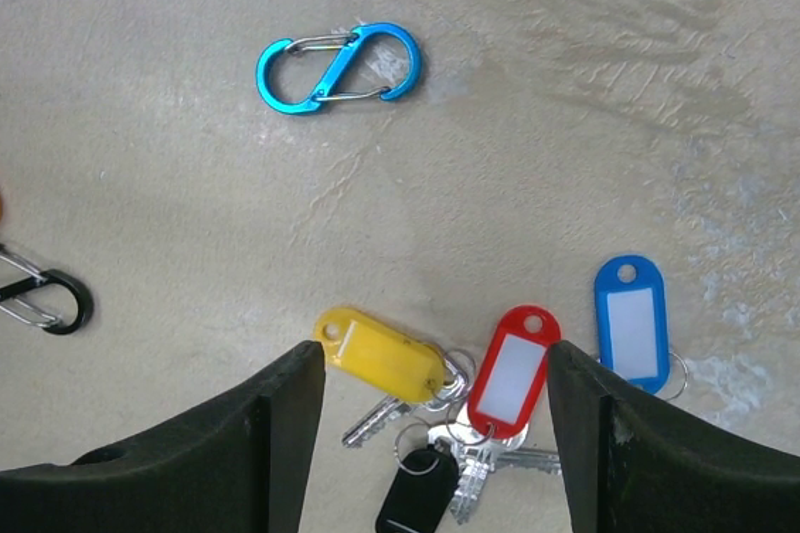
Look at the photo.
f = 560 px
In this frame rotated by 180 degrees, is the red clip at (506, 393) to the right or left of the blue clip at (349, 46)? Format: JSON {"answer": "left"}
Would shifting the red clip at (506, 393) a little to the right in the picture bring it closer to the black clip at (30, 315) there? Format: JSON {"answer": "no"}
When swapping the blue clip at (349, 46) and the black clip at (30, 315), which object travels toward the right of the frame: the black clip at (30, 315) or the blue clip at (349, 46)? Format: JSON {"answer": "the black clip"}
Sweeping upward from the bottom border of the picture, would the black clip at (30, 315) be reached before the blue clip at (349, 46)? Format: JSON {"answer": "yes"}
